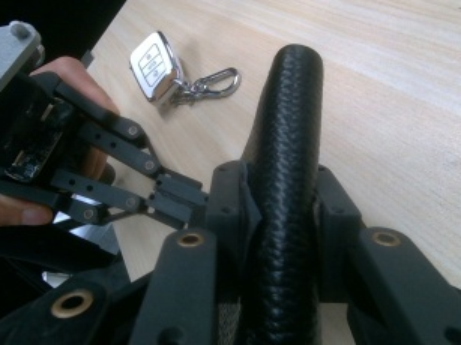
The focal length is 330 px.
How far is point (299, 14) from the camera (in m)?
0.218
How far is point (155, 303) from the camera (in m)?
0.053
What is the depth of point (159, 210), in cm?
17.3
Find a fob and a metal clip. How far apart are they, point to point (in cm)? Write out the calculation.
Fob: at (155, 66), depth ≈ 26.1 cm
Metal clip: at (191, 93), depth ≈ 25.5 cm
Gap in the image plane ≈ 3.8 cm
Depth gap = 26.1 − 25.5 = 0.6 cm
Distance = √(gap in the image plane² + depth gap²) = √(3.8² + 0.6²) = 3.8 cm
